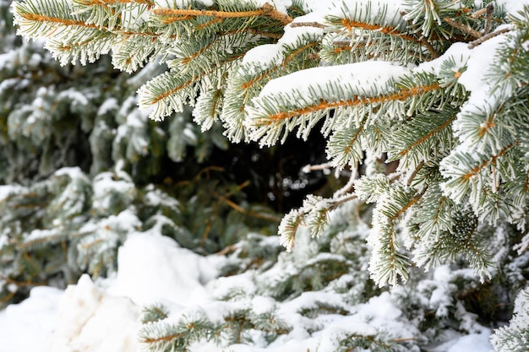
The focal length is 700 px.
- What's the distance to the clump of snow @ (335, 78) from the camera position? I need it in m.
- 0.832 metres.
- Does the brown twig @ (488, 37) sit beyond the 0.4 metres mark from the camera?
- Yes.
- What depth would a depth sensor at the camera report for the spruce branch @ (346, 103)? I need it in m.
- 0.823 metres.
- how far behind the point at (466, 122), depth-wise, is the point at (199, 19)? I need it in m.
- 0.132 metres.
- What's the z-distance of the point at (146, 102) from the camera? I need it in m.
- 0.998 metres.
